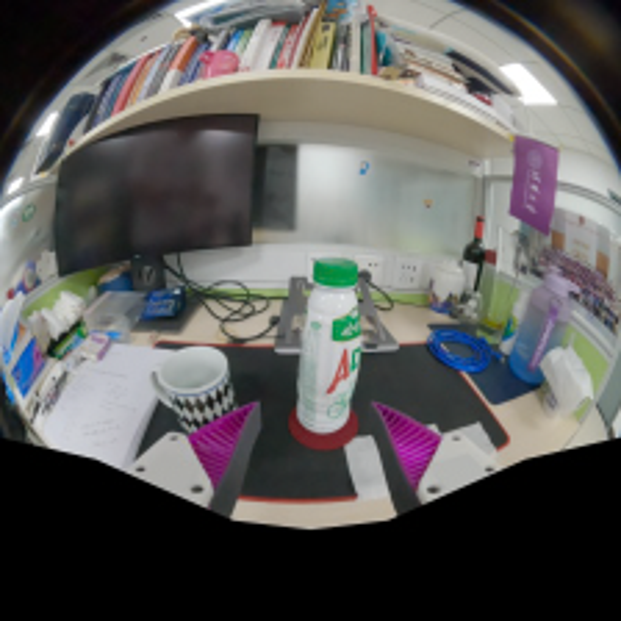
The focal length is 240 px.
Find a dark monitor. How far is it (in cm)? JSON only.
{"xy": [162, 189], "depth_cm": 45.3}
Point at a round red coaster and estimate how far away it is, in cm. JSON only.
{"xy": [345, 433], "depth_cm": 29.0}
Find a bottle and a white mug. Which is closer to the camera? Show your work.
Bottle: at (331, 356), depth: about 23.0 cm
White mug: at (192, 375), depth: about 27.0 cm
Compare the depths: 23.0 < 27.0
Answer: bottle
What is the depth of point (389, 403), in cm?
34.5
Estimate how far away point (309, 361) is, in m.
0.24
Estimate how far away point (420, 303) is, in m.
0.69
